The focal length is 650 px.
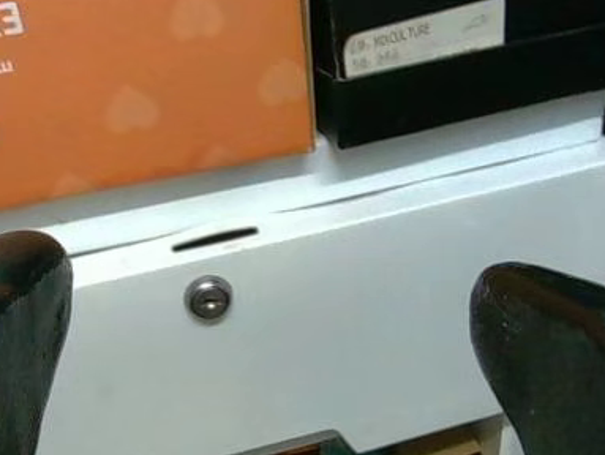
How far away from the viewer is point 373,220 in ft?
0.986

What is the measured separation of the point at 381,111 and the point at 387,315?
0.105m

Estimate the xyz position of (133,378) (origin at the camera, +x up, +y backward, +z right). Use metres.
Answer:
(-0.073, -0.302, -0.082)

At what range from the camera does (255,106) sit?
27.5 centimetres

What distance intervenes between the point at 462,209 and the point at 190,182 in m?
0.129

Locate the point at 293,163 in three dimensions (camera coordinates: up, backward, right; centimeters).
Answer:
(3.0, -30.0, -0.5)

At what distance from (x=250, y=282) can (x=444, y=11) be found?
0.143m

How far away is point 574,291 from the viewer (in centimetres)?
8.5

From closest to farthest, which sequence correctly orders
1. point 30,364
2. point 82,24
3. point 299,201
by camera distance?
point 30,364 < point 82,24 < point 299,201

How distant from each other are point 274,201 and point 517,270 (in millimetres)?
210

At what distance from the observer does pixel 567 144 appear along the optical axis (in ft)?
1.097

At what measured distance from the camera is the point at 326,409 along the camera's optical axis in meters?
0.346

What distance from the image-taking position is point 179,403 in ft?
1.039

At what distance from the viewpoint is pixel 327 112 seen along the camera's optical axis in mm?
287

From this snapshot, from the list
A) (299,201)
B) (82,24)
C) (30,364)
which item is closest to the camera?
(30,364)

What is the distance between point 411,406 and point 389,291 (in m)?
0.081

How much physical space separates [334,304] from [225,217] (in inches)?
2.72

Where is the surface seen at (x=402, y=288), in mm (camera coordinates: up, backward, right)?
(-30, -323, 48)

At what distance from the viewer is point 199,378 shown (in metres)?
0.313

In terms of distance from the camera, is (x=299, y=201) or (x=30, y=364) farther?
(x=299, y=201)

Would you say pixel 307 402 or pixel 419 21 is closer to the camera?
pixel 419 21

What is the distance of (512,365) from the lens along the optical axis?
0.304ft
